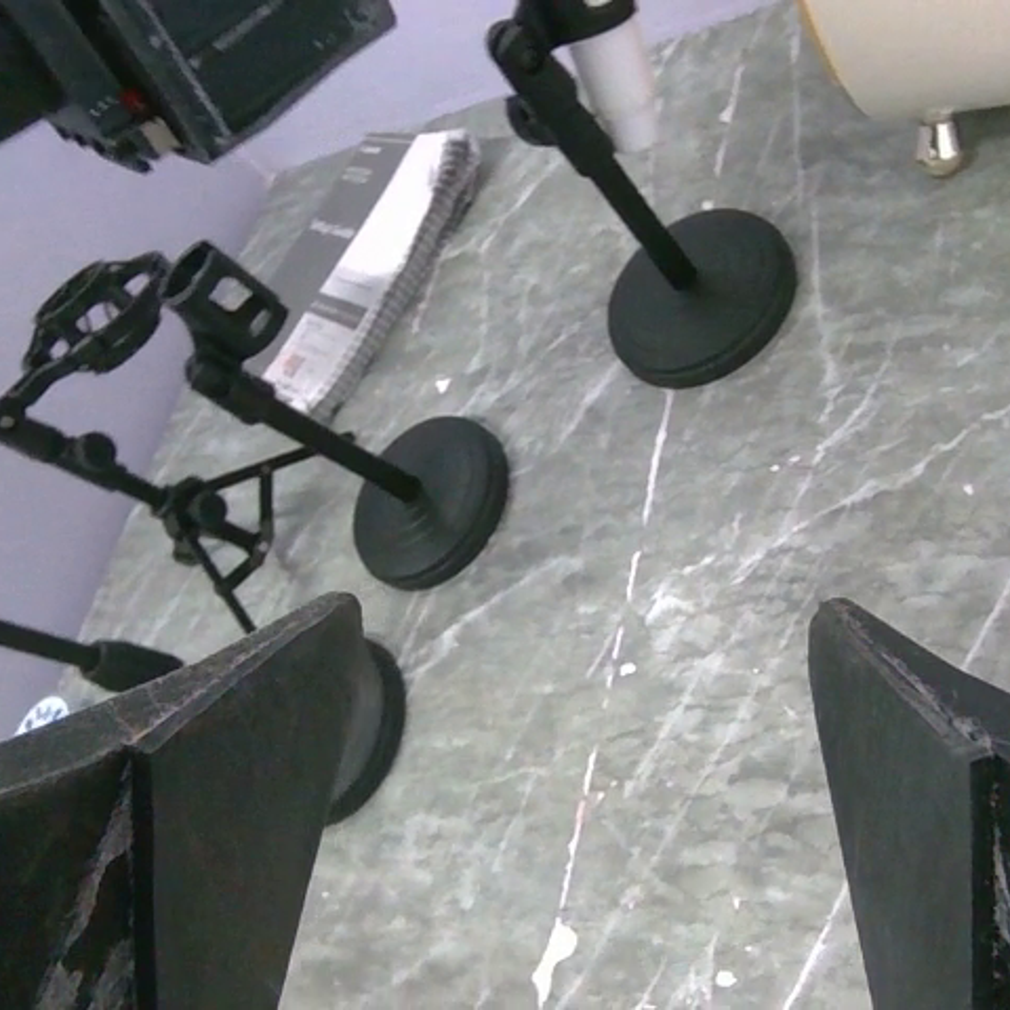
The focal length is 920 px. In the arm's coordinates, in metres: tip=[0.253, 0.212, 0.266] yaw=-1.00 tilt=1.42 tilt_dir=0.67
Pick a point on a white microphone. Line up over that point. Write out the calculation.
White microphone: at (613, 64)
Spot straight below the gripper: (974, 842)
Error right in the picture ≈ -0.056 m
Error up in the picture ≈ 0.299 m
Picture right, in the arm's axes = (cos(yaw), sin(yaw)) = (cos(-1.00), sin(-1.00)) = (0.540, -0.841)
Picture up, in the arm's axes = (-sin(yaw), cos(yaw)) = (0.841, 0.540)
Move = error right · picture right + error up · picture up = -0.056 · (0.540, -0.841) + 0.299 · (0.841, 0.540) = (0.221, 0.209) m
Target = tip + move = (0.253, 0.212) + (0.221, 0.209) = (0.474, 0.421) m
Distance to move = √(0.221² + 0.209²) = 0.304 m
Lined up before the move (within 0.02 m)? 0.304 ≥ 0.02, so no
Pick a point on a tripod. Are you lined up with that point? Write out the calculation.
Tripod: at (705, 285)
Spot straight below the gripper: (974, 842)
Error right in the picture ≈ -0.082 m
Error up in the picture ≈ 0.292 m
Picture right, in the arm's axes = (cos(yaw), sin(yaw)) = (cos(-1.00), sin(-1.00)) = (0.540, -0.841)
Picture up, in the arm's axes = (-sin(yaw), cos(yaw)) = (0.841, 0.540)
Move = error right · picture right + error up · picture up = -0.082 · (0.540, -0.841) + 0.292 · (0.841, 0.540) = (0.201, 0.227) m
Target = tip + move = (0.253, 0.212) + (0.201, 0.227) = (0.454, 0.439) m
Distance to move = √(0.201² + 0.227²) = 0.303 m
Lined up (within 0.02 m)? 0.303 ≥ 0.02, so no
